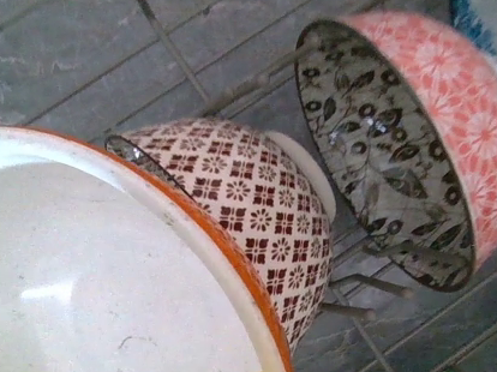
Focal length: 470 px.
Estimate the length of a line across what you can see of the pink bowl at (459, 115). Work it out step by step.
Real span ≈ 9.0 cm
Edges: (348, 17), (496, 246)
Span in the image = sqrt((496 - 348)^2 + (246 - 17)^2) = 273 px
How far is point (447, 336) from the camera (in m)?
0.298
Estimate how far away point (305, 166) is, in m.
0.200
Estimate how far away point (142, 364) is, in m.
0.136
